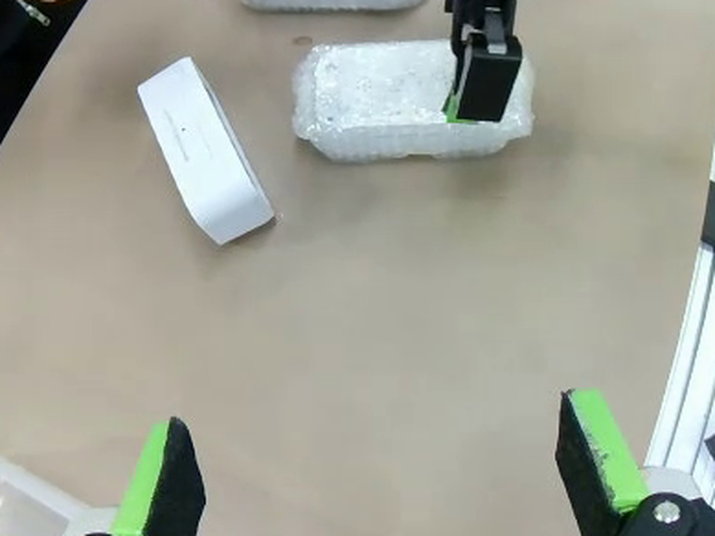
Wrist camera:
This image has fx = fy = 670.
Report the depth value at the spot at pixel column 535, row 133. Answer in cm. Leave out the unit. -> 50.1
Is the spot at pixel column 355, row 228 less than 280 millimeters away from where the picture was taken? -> no
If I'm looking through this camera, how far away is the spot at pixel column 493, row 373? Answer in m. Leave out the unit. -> 0.452
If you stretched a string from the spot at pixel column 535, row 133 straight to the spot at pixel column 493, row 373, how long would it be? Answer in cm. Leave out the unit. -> 19.0
